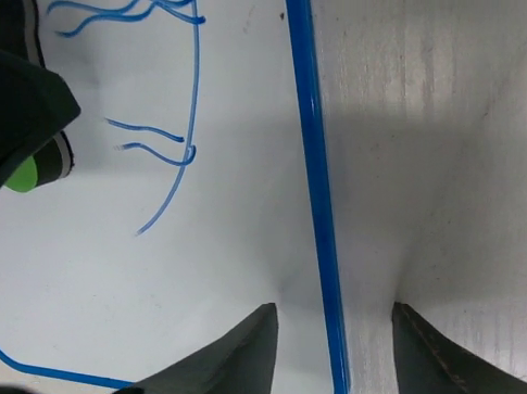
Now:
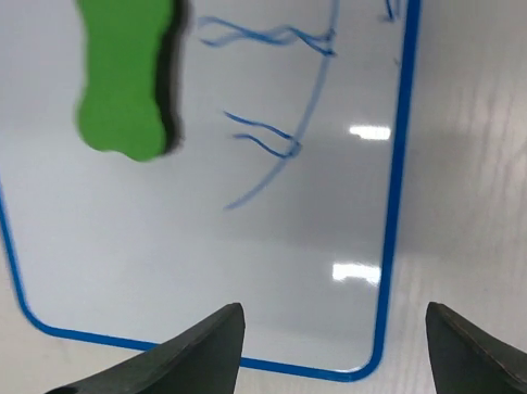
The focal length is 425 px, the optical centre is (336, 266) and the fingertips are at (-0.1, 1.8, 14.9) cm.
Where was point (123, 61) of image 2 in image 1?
out of view
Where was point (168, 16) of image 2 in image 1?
out of view
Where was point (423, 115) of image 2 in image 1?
[335, 86]
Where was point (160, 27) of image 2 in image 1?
out of view
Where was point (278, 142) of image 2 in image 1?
[171, 147]
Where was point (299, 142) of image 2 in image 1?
[192, 144]
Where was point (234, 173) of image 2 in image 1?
[136, 190]
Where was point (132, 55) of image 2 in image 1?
out of view
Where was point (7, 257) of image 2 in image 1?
out of view
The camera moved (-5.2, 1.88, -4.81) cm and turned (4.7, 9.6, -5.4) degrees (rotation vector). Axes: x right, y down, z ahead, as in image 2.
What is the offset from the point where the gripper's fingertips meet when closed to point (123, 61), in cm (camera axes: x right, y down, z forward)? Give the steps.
Same point in image 1: out of view, so can't triangulate
Depth by eye ≈ 17.3 cm
Right of the camera ≈ -8.8 cm
Down from the camera ≈ -8.5 cm
From the fingertips = (right, down, depth) − fingertips = (-8.8, -8.5, 17.3) − (-0.1, 1.8, 14.9) = (-8.7, -10.3, 2.4) cm
If I closed now, would that point be between the fingertips? no
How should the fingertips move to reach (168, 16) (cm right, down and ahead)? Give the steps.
Same point in image 1: out of view, so can't triangulate
Depth by eye ≈ 16.7 cm
Right of the camera = (x − centre x) × depth / focal length = (168 − 336) × 16.7 / 425 = -6.6 cm
Down from the camera = (y − centre y) × depth / focal length = (16 − 266) × 16.7 / 425 = -9.8 cm
From the fingertips = (right, down, depth) − fingertips = (-6.6, -9.8, 16.7) − (-0.1, 1.8, 14.9) = (-6.5, -11.6, 1.8) cm
If I closed now, would that point be between the fingertips? no
